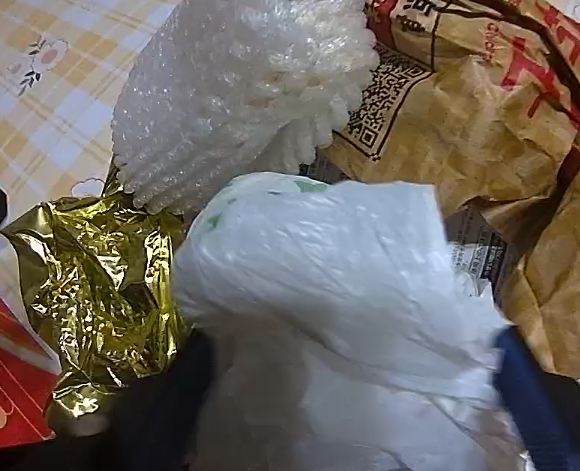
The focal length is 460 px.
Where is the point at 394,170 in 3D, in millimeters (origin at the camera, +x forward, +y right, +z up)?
(145, 33, 21)

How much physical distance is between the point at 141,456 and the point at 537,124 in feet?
0.47

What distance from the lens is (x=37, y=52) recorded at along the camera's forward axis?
351mm

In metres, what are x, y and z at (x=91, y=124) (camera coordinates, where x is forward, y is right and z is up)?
(0.302, -0.143, 0.077)

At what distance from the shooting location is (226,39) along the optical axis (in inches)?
4.19

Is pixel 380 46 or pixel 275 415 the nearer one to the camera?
pixel 275 415

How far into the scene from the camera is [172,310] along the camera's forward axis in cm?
20.2

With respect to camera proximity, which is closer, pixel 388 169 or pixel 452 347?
pixel 452 347

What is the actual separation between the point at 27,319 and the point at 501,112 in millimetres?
275

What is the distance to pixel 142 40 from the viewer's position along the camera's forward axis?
33.0cm

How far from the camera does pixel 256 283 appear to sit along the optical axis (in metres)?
0.09

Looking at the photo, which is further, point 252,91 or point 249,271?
point 252,91

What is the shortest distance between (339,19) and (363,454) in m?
0.10

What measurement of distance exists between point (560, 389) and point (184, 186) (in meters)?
0.13

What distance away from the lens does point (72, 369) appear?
0.703ft

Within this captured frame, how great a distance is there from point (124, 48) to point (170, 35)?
22.5cm

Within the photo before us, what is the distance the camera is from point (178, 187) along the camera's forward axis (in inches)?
6.32

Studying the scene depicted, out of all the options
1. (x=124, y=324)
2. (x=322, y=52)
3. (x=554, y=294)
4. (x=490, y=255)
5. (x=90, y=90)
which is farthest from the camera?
(x=90, y=90)

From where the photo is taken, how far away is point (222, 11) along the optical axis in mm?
103

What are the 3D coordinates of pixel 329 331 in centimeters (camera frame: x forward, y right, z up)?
(8.7, 0.7, -1.8)

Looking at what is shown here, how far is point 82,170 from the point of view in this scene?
286 mm

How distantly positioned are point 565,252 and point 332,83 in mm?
92

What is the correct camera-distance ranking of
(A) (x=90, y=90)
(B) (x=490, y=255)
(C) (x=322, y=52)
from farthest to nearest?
(A) (x=90, y=90) → (B) (x=490, y=255) → (C) (x=322, y=52)
